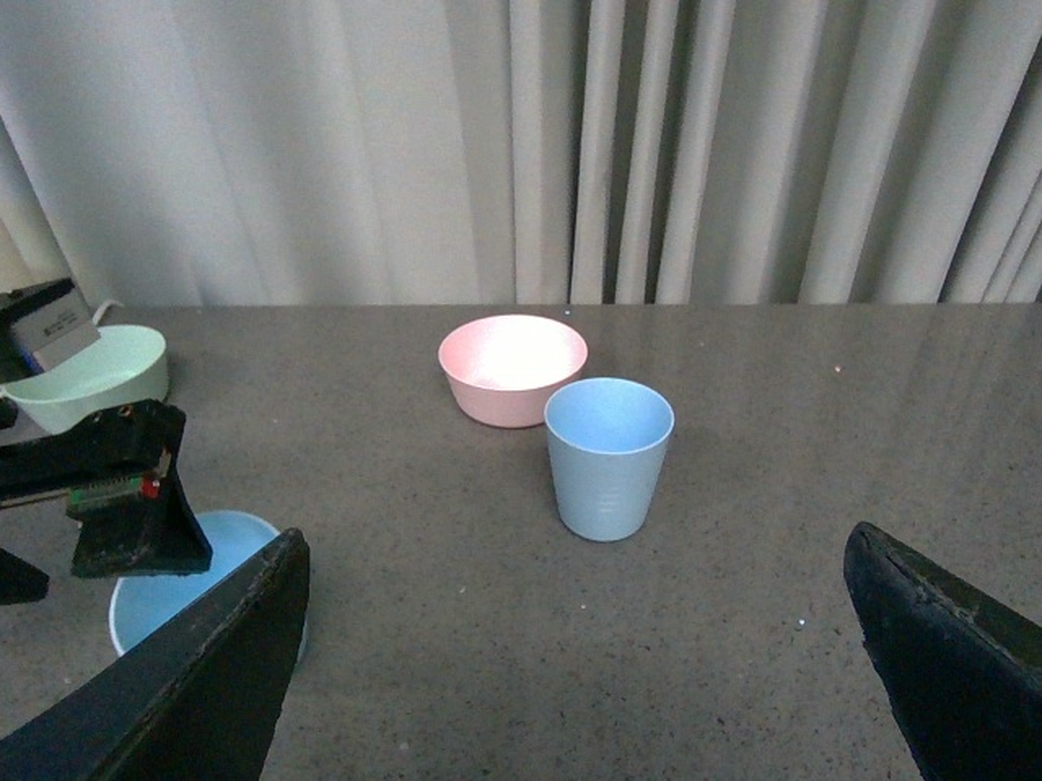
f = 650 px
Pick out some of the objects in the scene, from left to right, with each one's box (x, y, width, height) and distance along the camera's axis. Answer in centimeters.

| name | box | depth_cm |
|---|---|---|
| white curtain | [0, 0, 1042, 304] | 63.2 |
| mint green bowl | [3, 325, 166, 109] | 58.7 |
| pink bowl | [438, 314, 150, 114] | 57.6 |

